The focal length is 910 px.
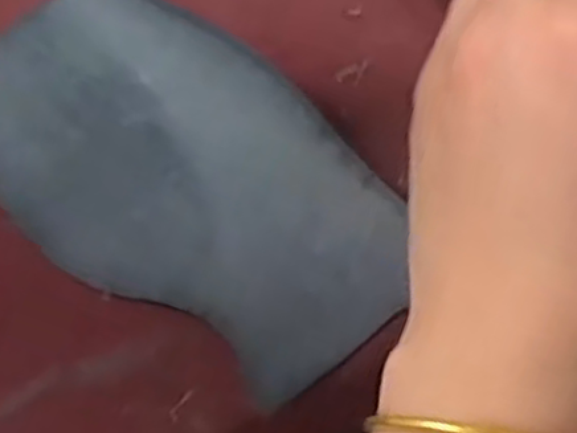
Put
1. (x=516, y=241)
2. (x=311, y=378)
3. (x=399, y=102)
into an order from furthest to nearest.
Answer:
(x=399, y=102) → (x=311, y=378) → (x=516, y=241)

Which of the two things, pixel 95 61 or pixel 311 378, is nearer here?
pixel 311 378

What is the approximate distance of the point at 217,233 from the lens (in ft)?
1.180

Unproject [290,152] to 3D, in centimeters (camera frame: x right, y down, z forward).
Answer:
(0.1, -2.5, 36.2)

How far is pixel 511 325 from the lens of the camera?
0.200 meters

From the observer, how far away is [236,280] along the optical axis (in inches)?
13.95

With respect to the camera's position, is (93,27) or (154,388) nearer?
(154,388)

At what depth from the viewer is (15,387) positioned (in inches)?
13.72

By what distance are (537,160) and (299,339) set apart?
169 millimetres

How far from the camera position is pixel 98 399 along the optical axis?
13.71 inches

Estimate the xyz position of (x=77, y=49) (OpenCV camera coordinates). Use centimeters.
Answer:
(-8.8, -6.9, 38.7)

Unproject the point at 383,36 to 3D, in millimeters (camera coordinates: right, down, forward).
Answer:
(41, -77, 393)

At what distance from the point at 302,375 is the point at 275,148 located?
0.089 m

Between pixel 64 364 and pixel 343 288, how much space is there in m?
0.111

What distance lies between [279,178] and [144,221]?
5.6 cm

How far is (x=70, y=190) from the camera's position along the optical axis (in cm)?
37.0

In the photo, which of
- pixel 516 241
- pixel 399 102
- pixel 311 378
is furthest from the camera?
pixel 399 102

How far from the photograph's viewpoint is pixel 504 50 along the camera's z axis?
0.199 meters

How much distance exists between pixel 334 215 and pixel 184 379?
8.6 centimetres

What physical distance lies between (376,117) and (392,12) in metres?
0.051

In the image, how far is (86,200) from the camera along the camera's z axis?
36.9 cm

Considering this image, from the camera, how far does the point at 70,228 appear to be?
36.4cm

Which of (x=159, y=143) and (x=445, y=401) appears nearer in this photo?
(x=445, y=401)
